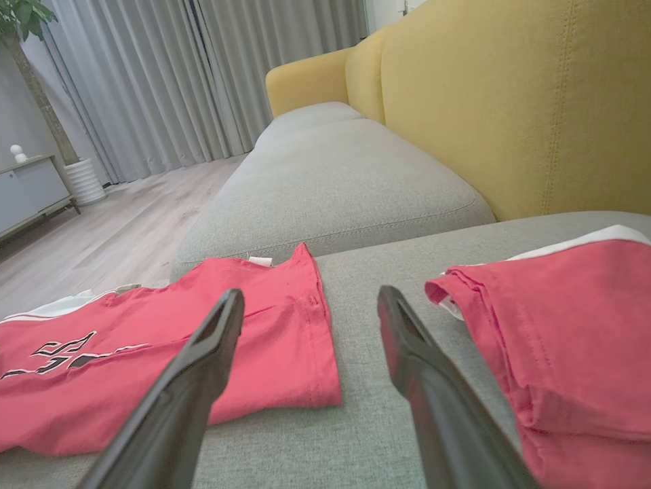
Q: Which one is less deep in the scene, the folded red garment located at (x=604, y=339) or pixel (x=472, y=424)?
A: pixel (x=472, y=424)
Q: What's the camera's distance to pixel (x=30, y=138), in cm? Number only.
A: 265.8
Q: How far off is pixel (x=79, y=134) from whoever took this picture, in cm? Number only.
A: 323.4
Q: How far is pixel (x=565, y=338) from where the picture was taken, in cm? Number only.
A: 16.3
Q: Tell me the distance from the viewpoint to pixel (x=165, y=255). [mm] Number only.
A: 1475
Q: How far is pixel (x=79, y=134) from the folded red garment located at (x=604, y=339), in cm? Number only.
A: 417.5
